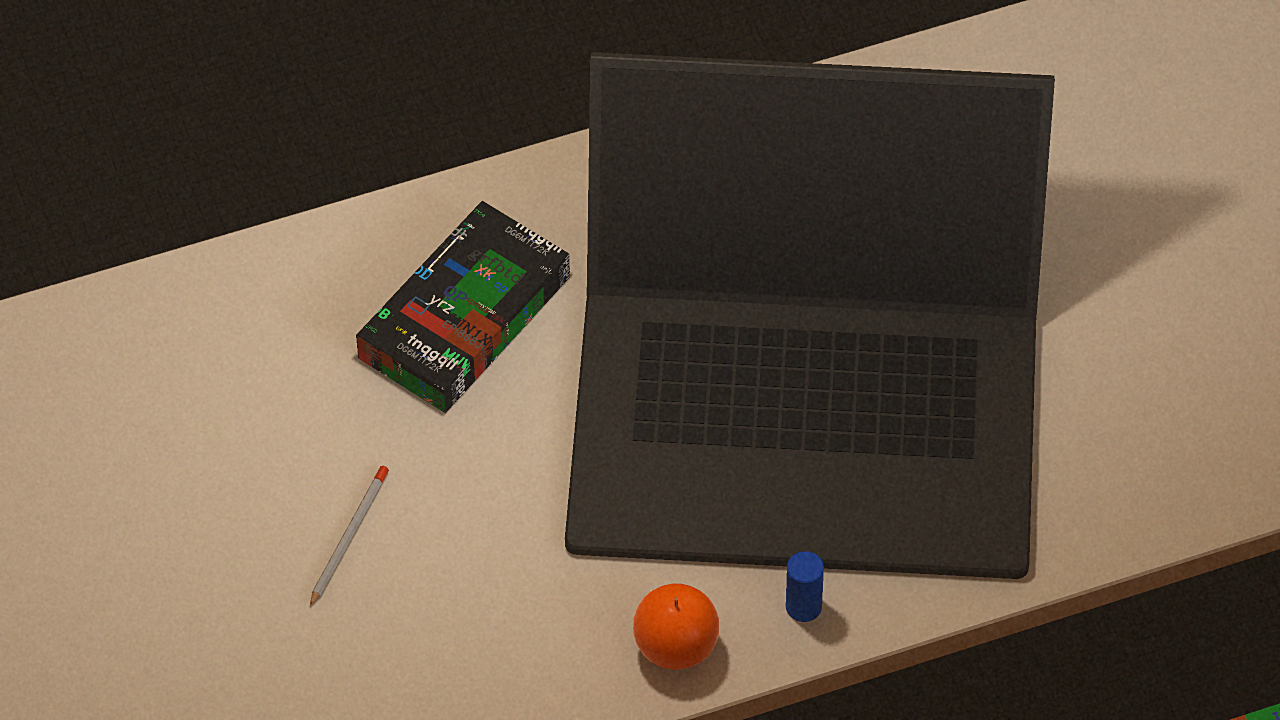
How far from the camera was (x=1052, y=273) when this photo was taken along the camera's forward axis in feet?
12.695

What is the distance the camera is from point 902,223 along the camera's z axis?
379.0 centimetres

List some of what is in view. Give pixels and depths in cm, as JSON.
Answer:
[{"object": "laptop", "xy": [810, 314], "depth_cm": 383.5}, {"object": "pencil", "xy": [349, 533], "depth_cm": 373.0}]

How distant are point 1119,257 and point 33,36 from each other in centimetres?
144.1

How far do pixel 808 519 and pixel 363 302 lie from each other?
1.337 feet

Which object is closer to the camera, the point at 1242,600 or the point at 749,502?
the point at 749,502

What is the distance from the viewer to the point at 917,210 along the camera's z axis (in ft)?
12.409

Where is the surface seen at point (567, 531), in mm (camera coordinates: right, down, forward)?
(-55, 131, 3724)

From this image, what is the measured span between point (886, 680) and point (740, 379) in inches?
29.21

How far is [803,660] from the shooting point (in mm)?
3673

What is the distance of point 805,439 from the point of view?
3.768 m

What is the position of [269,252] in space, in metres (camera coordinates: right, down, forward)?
(-0.296, -0.086, 3.886)

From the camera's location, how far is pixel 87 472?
12.373 ft

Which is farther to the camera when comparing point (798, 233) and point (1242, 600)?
point (1242, 600)

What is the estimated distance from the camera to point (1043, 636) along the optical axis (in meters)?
4.496

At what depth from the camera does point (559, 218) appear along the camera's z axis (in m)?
3.903

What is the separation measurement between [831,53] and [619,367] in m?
1.131
